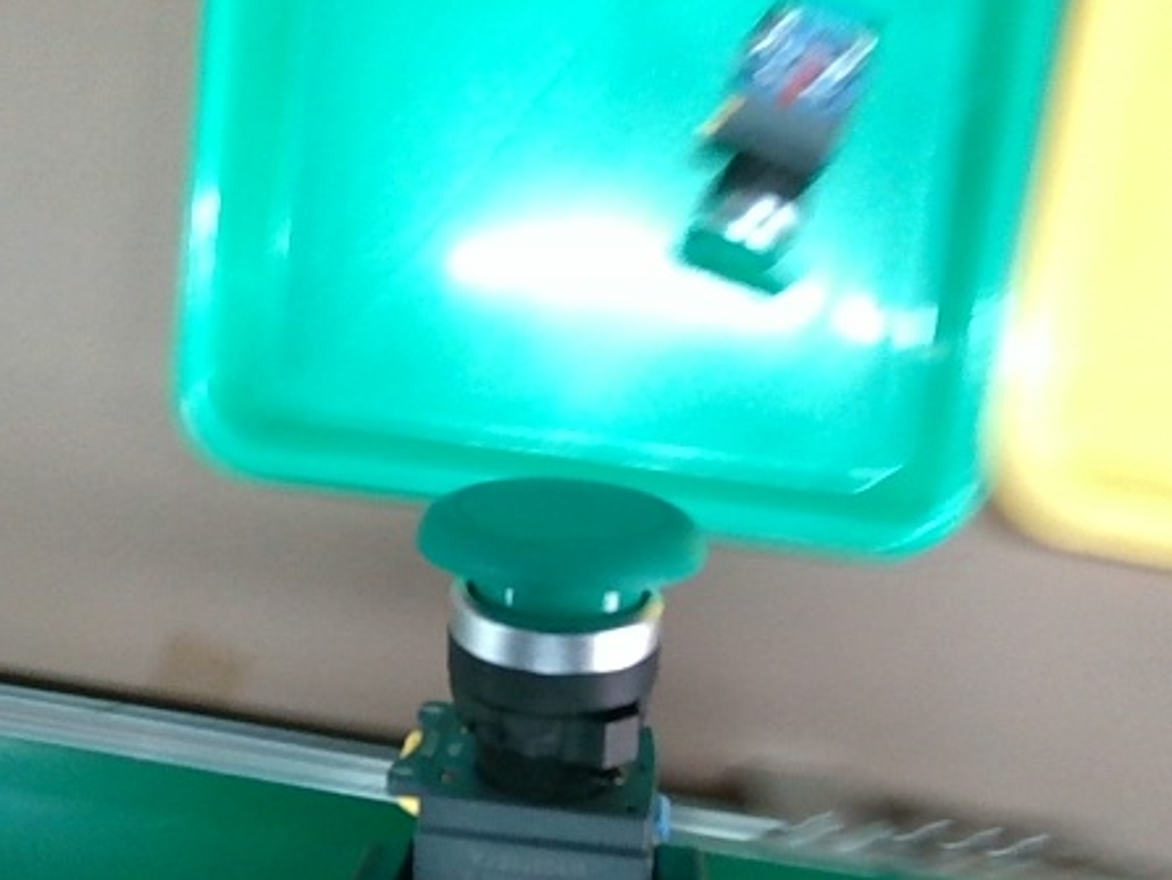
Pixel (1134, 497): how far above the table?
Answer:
1.7cm.
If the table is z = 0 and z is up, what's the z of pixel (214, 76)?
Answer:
2.3cm.
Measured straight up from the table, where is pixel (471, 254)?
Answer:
0.0cm.
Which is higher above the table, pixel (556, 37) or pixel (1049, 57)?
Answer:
Pixel (1049, 57).
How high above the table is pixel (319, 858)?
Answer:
7.0cm.
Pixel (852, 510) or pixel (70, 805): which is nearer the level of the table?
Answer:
Pixel (852, 510).
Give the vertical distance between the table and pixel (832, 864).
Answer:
6.9cm.
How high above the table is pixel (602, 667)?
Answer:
20.9cm.
